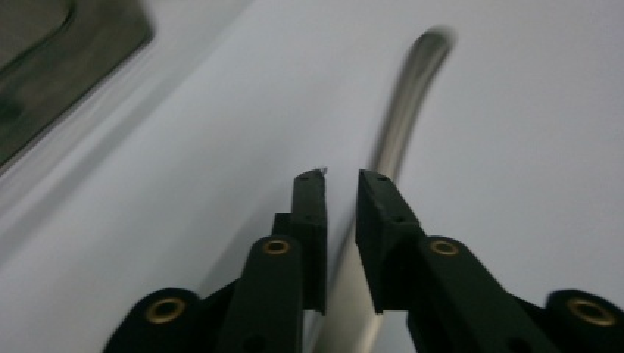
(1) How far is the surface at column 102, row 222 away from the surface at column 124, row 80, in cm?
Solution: 7.3
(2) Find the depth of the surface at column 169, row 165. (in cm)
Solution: 14.0
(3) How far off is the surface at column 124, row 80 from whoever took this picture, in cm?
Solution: 15.7
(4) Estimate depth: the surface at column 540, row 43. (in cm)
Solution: 18.2
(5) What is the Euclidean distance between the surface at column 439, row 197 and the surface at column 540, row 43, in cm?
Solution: 12.2
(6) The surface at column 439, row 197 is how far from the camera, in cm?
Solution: 14.0
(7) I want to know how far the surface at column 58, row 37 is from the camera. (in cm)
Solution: 12.7
